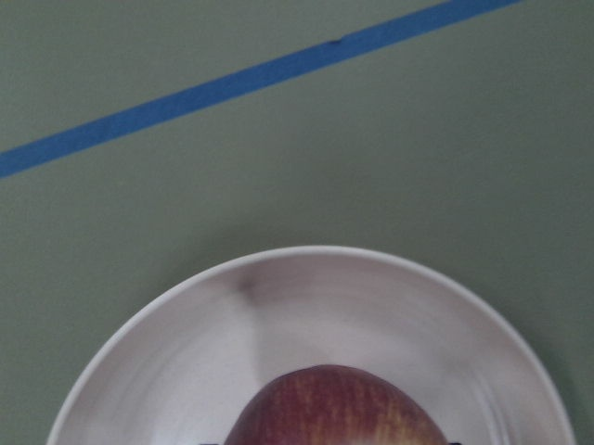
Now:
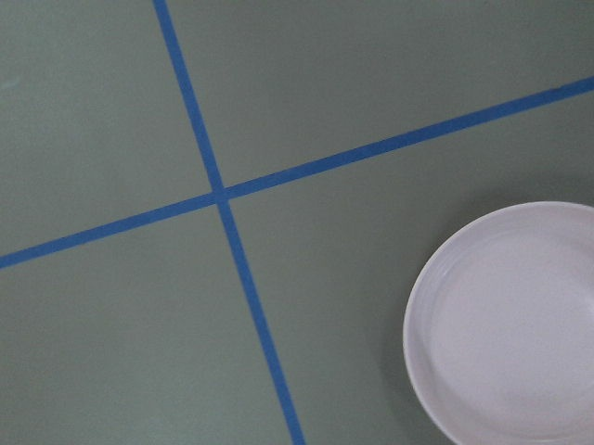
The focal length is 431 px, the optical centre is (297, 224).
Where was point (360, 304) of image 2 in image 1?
out of view
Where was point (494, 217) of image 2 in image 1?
[198, 283]
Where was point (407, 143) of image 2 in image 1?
[73, 147]
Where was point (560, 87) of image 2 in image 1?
[332, 42]
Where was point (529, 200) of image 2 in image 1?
[295, 241]
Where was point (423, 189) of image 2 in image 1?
[106, 231]
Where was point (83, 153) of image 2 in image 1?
out of view
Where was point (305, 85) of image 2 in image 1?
out of view
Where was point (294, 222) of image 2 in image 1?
out of view
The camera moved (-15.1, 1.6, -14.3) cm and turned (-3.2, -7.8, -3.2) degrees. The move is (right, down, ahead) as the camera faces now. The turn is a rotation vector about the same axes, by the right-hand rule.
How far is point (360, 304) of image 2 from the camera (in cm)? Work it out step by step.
Same point in image 1: out of view, so can't triangulate
Depth by eye ≈ 33.9 cm
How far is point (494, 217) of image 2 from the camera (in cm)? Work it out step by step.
Same point in image 1: (198, 283)
Lens distortion: small
Corrected for the turn = (198, 283) rotated by (3.2, 7.8, 3.2) degrees = (256, 254)
Shift in x = 256 - 494 = -238 px
Pixels from centre = 256 - 297 = -41 px
Depth = (focal length × move right - pixels from centre × move ahead) / shift = (431 × (-15.1) - (-41) × (-14.3)) / (-238) = (-6508.1 - 586.3) / (-238) = -7094.4 / (-238) = 29.8 cm
